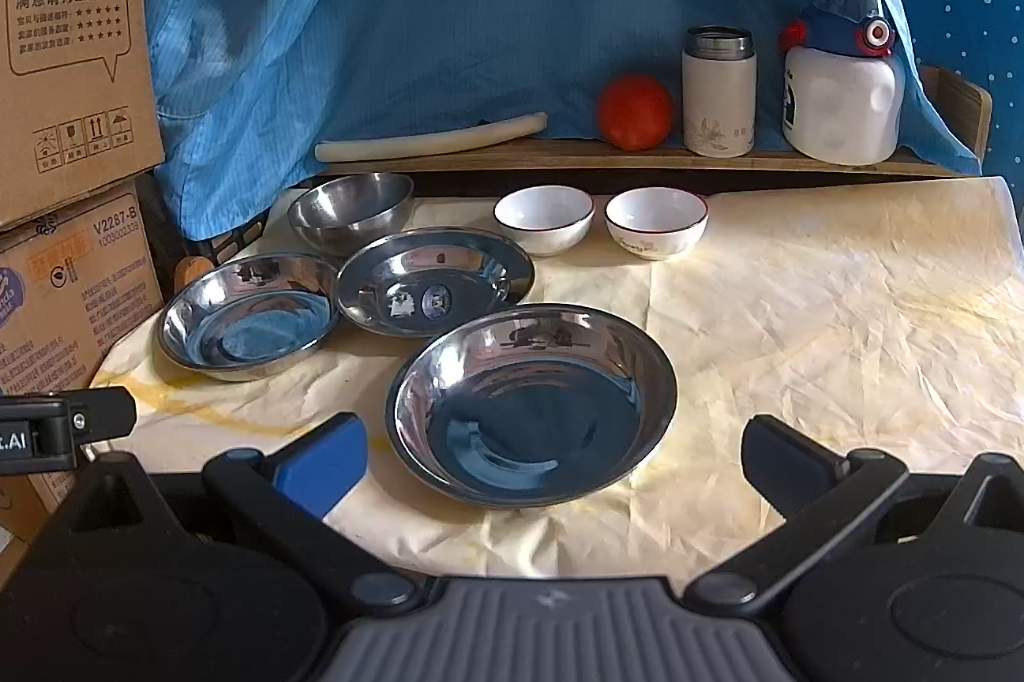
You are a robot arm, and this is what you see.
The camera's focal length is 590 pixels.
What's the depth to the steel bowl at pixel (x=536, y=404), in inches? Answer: 13.6
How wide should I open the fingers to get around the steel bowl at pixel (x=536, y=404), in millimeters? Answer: 162
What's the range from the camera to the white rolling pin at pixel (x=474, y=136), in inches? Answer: 21.6
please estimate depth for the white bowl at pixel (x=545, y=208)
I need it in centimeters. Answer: 54.0
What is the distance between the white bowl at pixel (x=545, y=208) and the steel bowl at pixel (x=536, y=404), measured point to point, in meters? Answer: 0.239
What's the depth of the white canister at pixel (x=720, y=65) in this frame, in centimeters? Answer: 45.0
